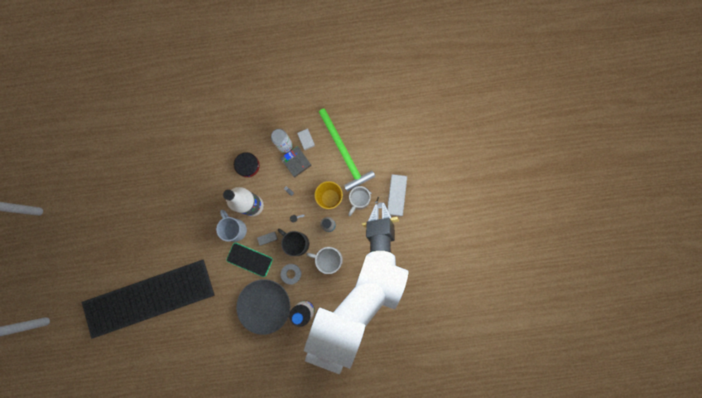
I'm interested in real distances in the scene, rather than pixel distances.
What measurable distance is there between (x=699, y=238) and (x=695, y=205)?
0.113 metres

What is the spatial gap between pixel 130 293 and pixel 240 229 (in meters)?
0.446

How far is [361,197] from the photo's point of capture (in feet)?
5.177

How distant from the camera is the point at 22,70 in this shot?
165.6cm

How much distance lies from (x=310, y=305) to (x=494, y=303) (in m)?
0.618

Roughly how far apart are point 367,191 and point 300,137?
312mm

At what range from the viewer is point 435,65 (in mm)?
1634

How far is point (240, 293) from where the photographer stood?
4.973ft

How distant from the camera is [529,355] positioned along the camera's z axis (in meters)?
1.512

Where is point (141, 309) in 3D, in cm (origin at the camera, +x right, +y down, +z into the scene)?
(-70.8, 37.3, 153.2)

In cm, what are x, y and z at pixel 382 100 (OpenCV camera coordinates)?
(11.1, -35.0, 162.1)

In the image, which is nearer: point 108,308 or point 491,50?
point 108,308

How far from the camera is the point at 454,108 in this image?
161.4cm

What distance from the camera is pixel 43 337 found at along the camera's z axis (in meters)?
1.543

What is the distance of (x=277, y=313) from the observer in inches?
60.46

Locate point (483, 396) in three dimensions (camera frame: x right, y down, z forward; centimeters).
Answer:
(43.8, 65.2, 149.8)

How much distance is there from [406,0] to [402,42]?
16.3cm

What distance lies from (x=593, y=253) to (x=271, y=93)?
4.109ft

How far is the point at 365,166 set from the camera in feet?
5.232
